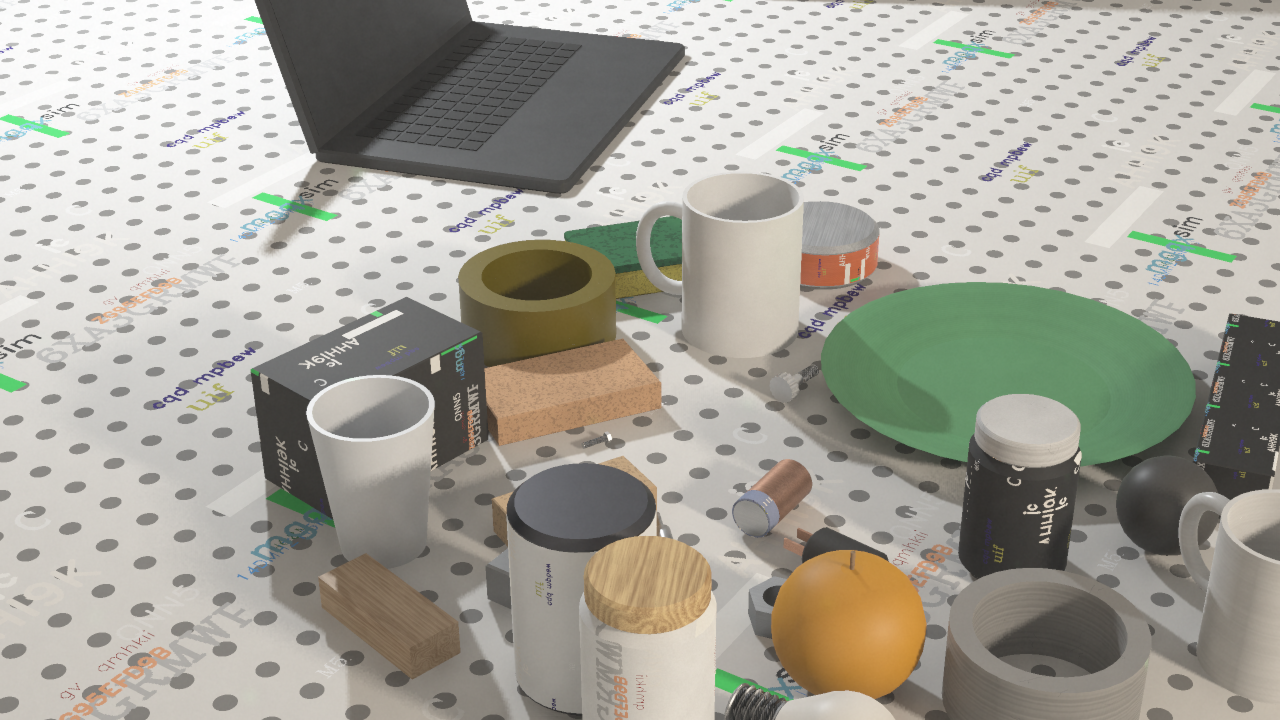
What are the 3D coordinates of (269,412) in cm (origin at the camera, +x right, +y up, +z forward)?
(-22.0, -3.1, 106.6)

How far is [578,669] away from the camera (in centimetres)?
89.3

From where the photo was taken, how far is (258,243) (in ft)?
4.54

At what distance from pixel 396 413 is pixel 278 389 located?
74 mm

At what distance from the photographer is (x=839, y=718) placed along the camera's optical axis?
0.83 meters

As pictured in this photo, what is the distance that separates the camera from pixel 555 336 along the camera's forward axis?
1.20 metres

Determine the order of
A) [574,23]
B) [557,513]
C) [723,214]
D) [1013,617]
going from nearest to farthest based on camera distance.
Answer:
[557,513] → [1013,617] → [723,214] → [574,23]

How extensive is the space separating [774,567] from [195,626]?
0.32m

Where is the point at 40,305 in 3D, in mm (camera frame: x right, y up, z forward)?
(-433, 39, 1299)

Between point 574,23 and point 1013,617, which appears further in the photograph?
point 574,23

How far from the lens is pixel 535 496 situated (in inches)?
35.03

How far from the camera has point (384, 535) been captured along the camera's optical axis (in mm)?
1007

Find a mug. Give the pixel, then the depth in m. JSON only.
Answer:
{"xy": [734, 262], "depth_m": 1.190}

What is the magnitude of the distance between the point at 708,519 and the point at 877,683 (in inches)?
7.90

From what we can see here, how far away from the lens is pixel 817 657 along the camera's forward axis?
88.5 centimetres

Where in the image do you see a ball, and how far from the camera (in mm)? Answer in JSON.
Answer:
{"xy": [1162, 503], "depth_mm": 995}

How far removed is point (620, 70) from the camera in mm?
1664

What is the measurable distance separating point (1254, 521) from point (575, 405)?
41.8 cm

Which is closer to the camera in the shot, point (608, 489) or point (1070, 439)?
point (608, 489)
